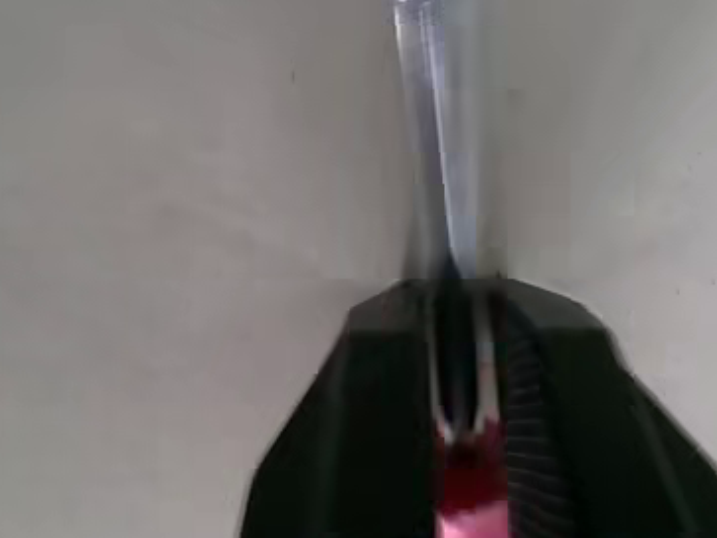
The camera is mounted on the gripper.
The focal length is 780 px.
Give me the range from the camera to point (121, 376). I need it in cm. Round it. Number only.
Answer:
10
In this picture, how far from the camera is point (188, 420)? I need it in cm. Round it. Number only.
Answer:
10
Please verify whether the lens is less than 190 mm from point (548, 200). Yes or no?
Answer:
Yes
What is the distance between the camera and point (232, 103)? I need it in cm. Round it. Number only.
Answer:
9
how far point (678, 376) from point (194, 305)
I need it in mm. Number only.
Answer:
62
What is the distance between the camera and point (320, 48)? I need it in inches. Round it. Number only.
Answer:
3
